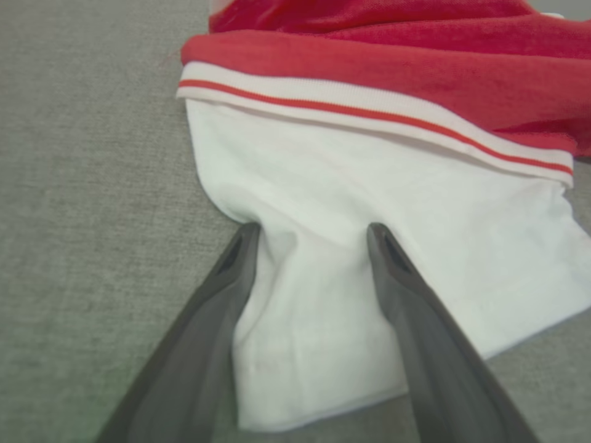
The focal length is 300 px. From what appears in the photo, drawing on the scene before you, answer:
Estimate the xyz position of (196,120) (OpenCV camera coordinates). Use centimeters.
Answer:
(-3.9, -4.0, 12.1)

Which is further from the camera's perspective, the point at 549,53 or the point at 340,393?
the point at 549,53

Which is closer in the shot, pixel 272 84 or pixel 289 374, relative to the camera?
pixel 289 374

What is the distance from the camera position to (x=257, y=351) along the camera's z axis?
0.270 ft

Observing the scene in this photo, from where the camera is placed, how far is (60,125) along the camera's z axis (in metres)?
0.122

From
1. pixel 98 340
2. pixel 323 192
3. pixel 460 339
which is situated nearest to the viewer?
pixel 460 339

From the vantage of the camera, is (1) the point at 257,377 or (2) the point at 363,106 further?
(2) the point at 363,106

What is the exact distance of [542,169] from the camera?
11.2cm

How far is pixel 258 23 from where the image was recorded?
0.444ft

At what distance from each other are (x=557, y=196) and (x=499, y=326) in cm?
6.4

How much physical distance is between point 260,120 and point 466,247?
9.2cm

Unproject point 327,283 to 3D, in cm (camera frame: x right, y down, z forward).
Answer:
(1.0, 1.9, 9.2)

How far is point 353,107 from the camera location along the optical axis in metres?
0.119

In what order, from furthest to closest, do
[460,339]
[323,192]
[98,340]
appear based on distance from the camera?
[323,192] > [98,340] > [460,339]

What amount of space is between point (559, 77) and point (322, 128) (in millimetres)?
95

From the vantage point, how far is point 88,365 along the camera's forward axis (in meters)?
0.081

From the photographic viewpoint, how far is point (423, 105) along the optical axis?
0.117m

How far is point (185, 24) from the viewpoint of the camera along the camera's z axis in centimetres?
17.5

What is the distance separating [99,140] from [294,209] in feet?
0.262

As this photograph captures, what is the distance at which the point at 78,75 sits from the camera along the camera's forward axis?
0.140 metres

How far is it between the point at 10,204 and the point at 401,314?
126mm

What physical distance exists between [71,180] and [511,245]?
15.5 centimetres

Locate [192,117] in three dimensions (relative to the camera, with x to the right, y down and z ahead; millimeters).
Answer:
(-40, -41, 121)
